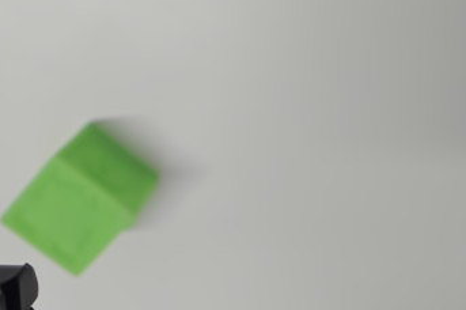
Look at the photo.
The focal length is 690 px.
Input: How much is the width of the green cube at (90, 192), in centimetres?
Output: 7.3
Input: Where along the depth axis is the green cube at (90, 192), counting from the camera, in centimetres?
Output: 37.9
